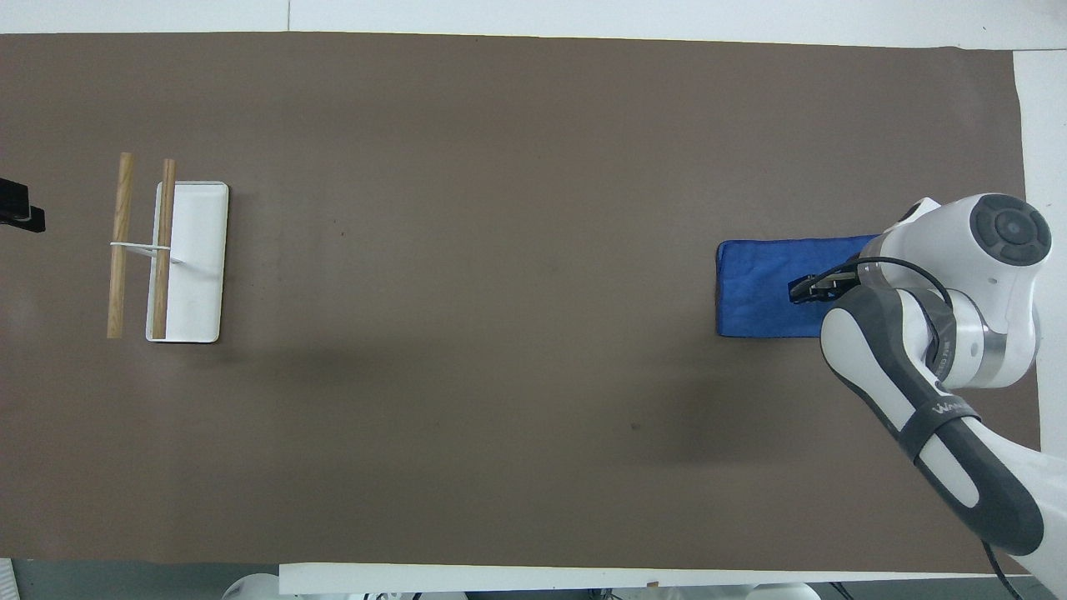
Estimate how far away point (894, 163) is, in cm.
87.5
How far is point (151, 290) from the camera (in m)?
0.85
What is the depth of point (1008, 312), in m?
0.49
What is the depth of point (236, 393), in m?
0.84
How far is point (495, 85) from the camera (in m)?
0.88
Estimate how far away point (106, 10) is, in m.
0.90
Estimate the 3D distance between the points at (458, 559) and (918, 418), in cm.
61.8
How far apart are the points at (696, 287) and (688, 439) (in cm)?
22.4
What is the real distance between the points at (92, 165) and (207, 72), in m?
0.23
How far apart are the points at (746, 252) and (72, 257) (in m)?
1.01
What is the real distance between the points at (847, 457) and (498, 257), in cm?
59.3
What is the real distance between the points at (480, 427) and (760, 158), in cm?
58.9
